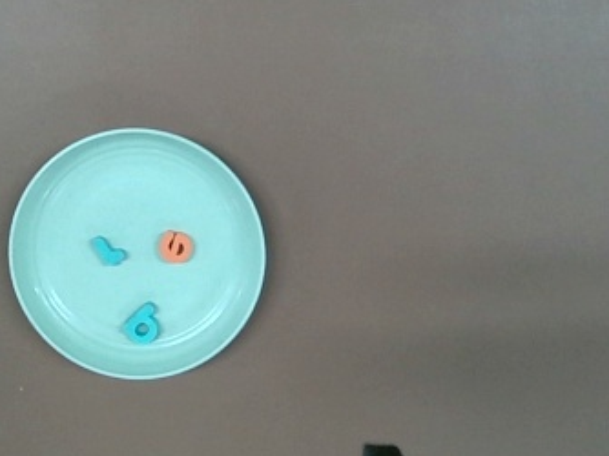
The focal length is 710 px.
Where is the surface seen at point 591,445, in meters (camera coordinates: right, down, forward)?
(0.237, 0.181, 0.630)

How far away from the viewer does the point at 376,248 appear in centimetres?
57.9

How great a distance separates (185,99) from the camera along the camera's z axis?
54.0 centimetres

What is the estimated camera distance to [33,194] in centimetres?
51.8

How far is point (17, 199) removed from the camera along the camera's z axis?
540 mm

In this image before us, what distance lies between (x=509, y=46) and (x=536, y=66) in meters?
0.027

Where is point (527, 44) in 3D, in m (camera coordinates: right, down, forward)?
(0.169, -0.141, 0.563)

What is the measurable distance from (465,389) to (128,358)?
0.278 m

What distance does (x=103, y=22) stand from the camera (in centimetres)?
52.3

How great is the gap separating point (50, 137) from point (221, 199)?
5.67 inches

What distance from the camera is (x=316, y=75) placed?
549mm

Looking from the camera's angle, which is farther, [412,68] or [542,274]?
[542,274]

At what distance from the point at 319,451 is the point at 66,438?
0.703ft

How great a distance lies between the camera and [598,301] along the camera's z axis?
1.992ft

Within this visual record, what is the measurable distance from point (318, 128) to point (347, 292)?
13.5 cm

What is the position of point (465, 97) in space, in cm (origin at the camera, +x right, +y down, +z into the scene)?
(12.3, -10.1, 56.5)

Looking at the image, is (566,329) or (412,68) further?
(566,329)

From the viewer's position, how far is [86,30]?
522 mm

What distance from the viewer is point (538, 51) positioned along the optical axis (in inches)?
22.23

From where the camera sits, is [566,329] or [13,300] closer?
[13,300]

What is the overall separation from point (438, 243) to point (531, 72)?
0.150 metres
